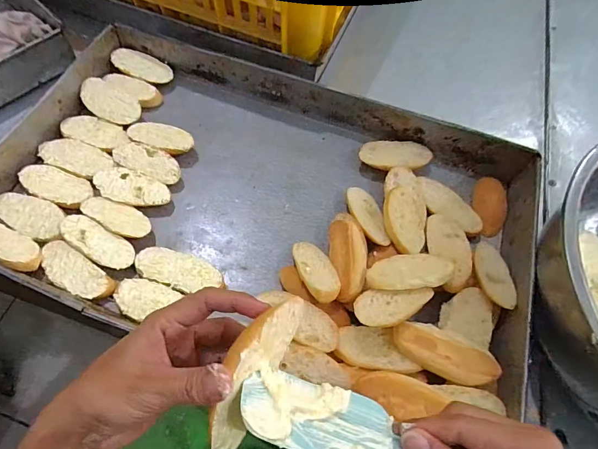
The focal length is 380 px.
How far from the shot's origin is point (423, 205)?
1.546 ft

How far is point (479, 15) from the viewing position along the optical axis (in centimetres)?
68.4

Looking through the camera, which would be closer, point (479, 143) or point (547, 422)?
point (547, 422)

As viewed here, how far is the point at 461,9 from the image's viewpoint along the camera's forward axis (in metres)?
0.68

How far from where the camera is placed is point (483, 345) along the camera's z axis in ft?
1.28

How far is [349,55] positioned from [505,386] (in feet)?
1.68

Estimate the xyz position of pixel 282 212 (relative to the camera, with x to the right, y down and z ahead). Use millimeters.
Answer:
(-22, -16, 479)

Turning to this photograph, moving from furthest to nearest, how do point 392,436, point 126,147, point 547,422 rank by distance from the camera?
point 126,147 > point 547,422 > point 392,436

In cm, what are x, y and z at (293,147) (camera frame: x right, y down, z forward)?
(-0.9, -10.7, 52.3)

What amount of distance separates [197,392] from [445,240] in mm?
341

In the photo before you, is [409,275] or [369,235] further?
[369,235]

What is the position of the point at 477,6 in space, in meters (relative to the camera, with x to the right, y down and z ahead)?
(0.312, -0.384, 0.690)

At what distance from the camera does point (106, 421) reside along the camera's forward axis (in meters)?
0.21

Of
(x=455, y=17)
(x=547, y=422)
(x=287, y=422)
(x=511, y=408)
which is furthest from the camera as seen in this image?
(x=455, y=17)

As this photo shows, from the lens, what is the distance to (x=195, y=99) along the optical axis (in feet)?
1.78

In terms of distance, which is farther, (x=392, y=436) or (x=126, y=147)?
(x=126, y=147)

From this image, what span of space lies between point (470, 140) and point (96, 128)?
1.600ft

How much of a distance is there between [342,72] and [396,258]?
34.3 cm

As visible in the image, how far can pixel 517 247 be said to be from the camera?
1.447 feet

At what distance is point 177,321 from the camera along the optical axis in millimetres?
236

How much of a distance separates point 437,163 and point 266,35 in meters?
0.30

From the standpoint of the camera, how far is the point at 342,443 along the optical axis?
0.21m

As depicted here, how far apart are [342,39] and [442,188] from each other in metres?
0.32
